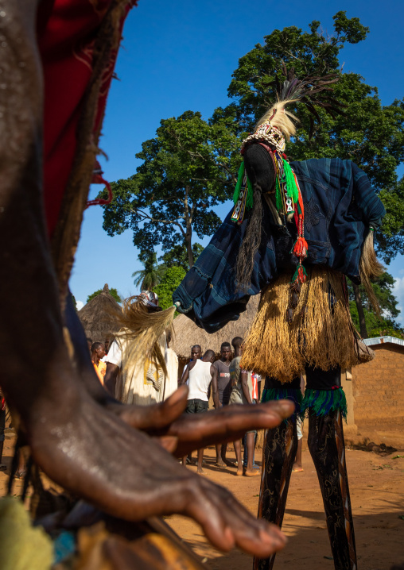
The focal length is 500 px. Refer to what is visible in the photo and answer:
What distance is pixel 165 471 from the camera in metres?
0.79

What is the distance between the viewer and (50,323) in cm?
79

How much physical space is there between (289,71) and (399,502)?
4096 millimetres

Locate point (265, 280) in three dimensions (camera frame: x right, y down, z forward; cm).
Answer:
(38, -3, 302)

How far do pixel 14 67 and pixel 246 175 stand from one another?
2.32m

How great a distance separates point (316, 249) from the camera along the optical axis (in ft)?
9.29

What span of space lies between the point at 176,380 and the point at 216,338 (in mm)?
8123

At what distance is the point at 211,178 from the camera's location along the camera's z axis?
2106 centimetres

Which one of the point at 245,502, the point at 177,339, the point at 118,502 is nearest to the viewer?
the point at 118,502

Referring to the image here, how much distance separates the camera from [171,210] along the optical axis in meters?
28.2

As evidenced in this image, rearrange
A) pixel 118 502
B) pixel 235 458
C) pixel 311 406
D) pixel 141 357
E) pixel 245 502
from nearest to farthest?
1. pixel 118 502
2. pixel 311 406
3. pixel 141 357
4. pixel 245 502
5. pixel 235 458

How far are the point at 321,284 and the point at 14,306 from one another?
2365mm

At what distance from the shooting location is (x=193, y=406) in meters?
8.57

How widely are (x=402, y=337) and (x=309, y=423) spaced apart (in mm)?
16618

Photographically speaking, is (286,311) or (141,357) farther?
(141,357)

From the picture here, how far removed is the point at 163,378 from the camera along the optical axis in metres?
5.87

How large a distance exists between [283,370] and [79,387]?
2.07 metres

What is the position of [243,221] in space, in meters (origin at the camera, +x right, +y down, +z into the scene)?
(0.26, -0.39, 3.05)

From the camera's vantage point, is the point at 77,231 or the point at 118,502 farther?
the point at 77,231

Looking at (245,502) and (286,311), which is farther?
(245,502)

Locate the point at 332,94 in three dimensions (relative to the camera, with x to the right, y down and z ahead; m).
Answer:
(4.88, -7.18, 18.66)

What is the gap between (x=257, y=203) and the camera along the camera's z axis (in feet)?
9.46

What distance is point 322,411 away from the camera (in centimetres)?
266
